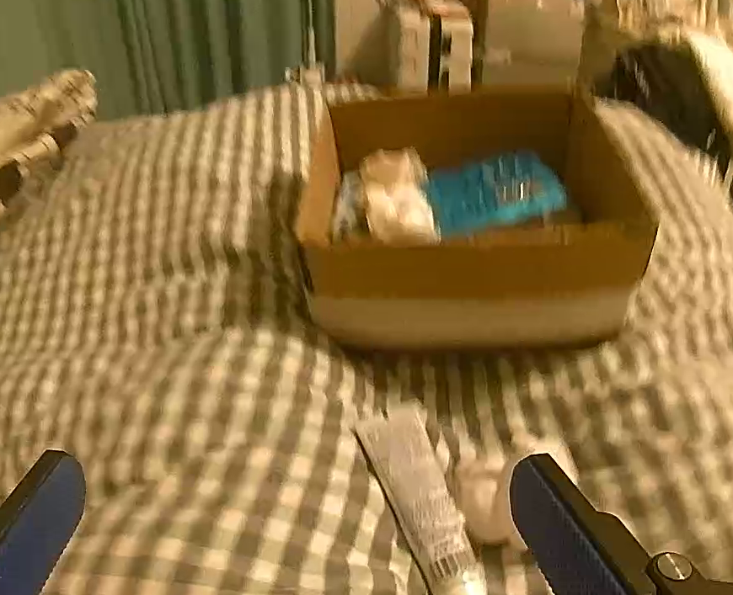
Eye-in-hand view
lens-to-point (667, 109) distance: 105.9 cm
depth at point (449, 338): 32.8 cm
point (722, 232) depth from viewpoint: 38.5 cm
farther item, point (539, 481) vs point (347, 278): point (347, 278)
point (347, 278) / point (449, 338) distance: 8.0 cm
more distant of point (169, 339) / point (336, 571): point (169, 339)
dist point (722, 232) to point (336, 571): 42.3 cm
